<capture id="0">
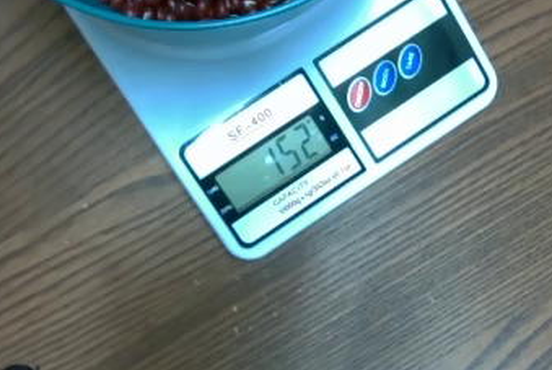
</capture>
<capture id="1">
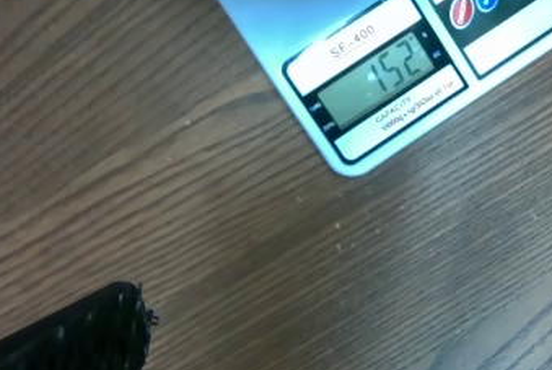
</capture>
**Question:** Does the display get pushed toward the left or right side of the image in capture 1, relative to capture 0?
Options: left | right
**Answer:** right

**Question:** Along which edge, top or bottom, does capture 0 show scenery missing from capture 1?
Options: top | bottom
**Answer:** top

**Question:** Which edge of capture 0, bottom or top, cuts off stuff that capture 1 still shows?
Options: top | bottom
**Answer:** bottom

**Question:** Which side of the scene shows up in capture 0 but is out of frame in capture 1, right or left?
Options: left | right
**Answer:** right

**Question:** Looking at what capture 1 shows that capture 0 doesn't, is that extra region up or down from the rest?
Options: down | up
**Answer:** down

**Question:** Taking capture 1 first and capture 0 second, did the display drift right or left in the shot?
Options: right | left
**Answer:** left

